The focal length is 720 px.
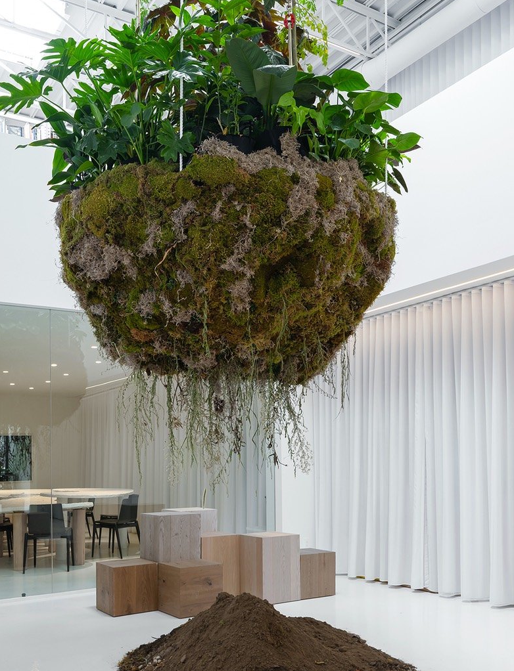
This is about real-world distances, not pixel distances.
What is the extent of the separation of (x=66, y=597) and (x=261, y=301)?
209 inches

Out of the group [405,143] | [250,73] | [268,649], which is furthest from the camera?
[268,649]

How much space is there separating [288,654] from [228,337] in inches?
97.4

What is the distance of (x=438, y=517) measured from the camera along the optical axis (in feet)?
21.2

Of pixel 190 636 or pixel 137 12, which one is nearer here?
pixel 137 12

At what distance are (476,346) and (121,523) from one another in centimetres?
364

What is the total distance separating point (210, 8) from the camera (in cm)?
242

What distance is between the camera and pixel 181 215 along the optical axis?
6.22 ft

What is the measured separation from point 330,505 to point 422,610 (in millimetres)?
2147

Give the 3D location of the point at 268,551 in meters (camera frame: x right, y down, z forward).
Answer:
(0.10, 1.82, 6.08)

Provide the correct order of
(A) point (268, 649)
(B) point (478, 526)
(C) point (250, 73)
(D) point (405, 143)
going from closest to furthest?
(C) point (250, 73) < (D) point (405, 143) < (A) point (268, 649) < (B) point (478, 526)

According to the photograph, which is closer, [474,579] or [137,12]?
[137,12]

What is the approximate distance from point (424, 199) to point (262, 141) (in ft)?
14.3

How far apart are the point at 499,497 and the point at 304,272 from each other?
4.50 metres

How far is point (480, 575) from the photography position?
604 cm

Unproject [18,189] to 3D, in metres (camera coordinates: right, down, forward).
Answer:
(-2.18, -1.34, 6.58)

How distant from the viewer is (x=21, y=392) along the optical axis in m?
6.40

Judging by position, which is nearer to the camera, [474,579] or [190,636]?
[190,636]

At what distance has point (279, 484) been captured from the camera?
7.84m

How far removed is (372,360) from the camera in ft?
24.4

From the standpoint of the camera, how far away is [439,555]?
21.2 feet

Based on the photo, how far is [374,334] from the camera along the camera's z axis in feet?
24.5

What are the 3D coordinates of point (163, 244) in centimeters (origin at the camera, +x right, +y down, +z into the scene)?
(-25, -24, 191)
